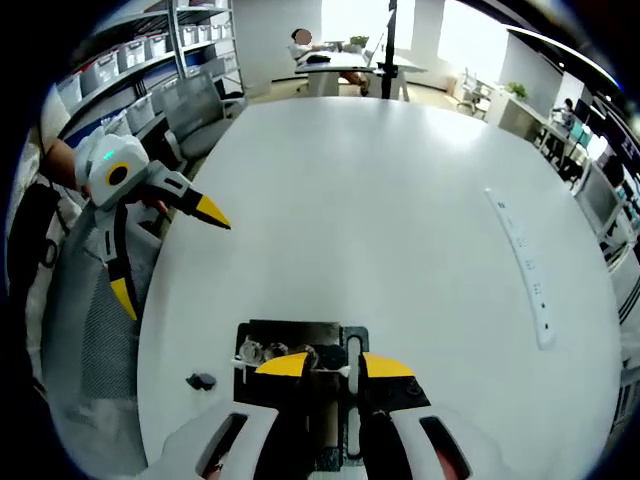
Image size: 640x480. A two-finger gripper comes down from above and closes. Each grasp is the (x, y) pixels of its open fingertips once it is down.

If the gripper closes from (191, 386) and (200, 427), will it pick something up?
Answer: No

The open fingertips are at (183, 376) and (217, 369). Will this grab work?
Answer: No

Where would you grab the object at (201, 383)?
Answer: [[200, 364], [204, 399]]

